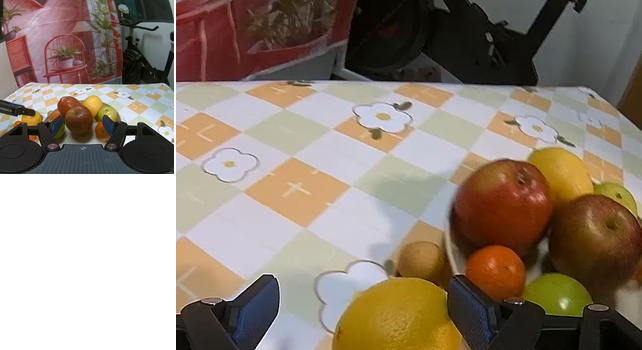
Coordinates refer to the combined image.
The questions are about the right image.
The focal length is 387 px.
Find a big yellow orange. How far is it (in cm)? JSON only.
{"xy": [397, 334], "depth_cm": 14.1}
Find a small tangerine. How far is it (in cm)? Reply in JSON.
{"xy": [496, 269], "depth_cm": 19.8}
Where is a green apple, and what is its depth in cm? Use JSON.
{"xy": [557, 295], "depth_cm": 17.4}
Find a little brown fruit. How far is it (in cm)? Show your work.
Location: (423, 262)
Edge pixels: (399, 254), (451, 268)
Size in pixels = sqrt((451 - 399)^2 + (268 - 254)^2) = 54 px
True size ≈ 3.1 cm
Depth = focal length * true size / size in pixels = 387 * 3.1 / 54 = 22.2 cm
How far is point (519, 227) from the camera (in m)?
0.208
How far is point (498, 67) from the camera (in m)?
1.121
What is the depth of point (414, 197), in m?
0.282
